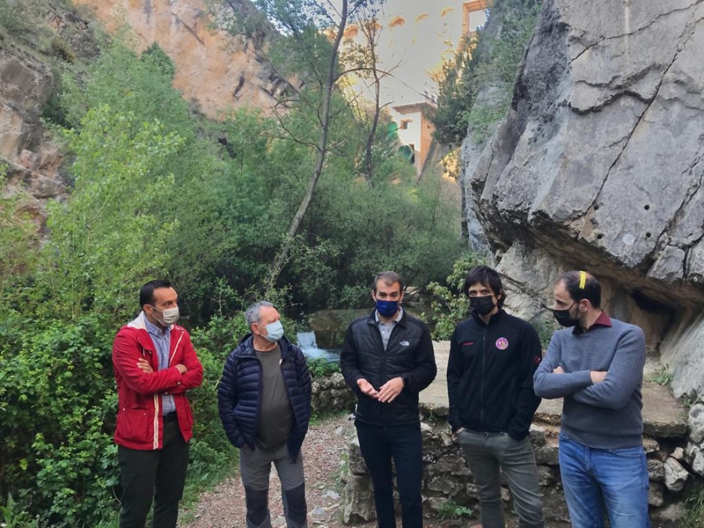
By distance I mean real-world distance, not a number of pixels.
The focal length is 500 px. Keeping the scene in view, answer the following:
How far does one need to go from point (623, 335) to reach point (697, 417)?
78.8 inches

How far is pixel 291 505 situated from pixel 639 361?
87.5 inches

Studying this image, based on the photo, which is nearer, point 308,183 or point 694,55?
point 694,55

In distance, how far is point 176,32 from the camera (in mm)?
30734

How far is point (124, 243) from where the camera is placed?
6547mm

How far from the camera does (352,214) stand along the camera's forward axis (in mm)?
15992

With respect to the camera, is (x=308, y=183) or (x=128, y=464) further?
(x=308, y=183)

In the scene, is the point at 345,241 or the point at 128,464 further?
the point at 345,241

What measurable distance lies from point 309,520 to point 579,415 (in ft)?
8.76

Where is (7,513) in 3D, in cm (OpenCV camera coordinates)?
(-256, 185, 370)

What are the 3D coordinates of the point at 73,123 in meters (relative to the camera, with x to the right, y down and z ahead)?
(-7.47, -3.77, 13.35)

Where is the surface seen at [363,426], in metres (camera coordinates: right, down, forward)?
(0.07, 1.02, 3.13)

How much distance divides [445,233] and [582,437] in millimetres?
15268

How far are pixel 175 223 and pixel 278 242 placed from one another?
701 centimetres

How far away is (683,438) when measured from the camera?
12.4ft

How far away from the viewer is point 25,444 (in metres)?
4.24

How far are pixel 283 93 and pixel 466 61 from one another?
6590 mm

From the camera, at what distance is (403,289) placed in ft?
10.8

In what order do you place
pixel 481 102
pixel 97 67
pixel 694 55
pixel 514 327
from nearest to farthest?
pixel 514 327 < pixel 694 55 < pixel 481 102 < pixel 97 67

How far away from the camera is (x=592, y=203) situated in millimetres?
5629

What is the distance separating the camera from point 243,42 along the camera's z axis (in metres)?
16.5

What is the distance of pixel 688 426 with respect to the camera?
3781mm

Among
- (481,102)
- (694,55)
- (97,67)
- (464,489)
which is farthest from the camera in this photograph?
(97,67)
